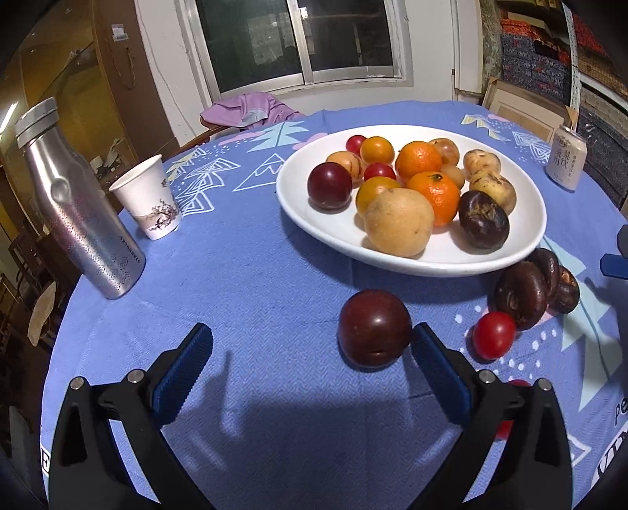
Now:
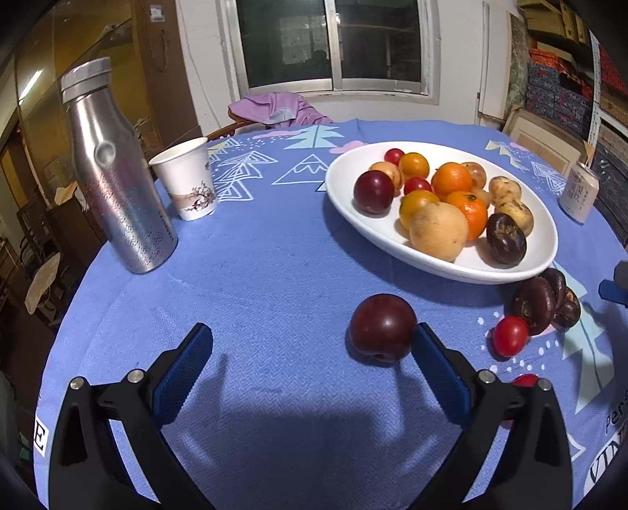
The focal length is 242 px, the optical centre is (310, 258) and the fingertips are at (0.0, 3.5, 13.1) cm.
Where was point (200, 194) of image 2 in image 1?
[161, 212]
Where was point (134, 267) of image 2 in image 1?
[107, 293]
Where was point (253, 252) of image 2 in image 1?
[210, 266]
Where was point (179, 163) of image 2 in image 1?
[136, 185]
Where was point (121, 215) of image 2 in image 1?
[85, 246]
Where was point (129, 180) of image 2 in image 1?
[87, 211]
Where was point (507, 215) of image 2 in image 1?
[482, 192]
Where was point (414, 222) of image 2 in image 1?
[367, 215]
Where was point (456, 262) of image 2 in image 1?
[421, 256]
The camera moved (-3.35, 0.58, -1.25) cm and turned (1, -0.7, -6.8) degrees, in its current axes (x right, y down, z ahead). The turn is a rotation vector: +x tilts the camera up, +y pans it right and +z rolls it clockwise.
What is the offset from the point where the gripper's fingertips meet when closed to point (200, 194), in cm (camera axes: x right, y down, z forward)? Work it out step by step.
Same point in image 1: (161, 212)
Lens distortion: too large to triangulate
Estimated depth: about 24.6 cm
Right of the camera: about -12.4 cm
Down from the camera: about -7.2 cm
From the fingertips = (right, down, depth) - fingertips = (-12.4, -7.2, 24.6) - (0.0, 3.5, 13.1) = (-12.4, -10.7, 11.5) cm
Is that point where the fingertips would close? no
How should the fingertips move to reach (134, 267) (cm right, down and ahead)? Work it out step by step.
Same point in image 1: (107, 293)
Lens distortion: too large to triangulate
Estimated depth: about 19.8 cm
Right of the camera: about -18.0 cm
Down from the camera: about 1.0 cm
From the fingertips = (right, down, depth) - fingertips = (-18.0, 1.0, 19.8) - (0.0, 3.5, 13.1) = (-18.0, -2.5, 6.7) cm
Is that point where the fingertips would close? no
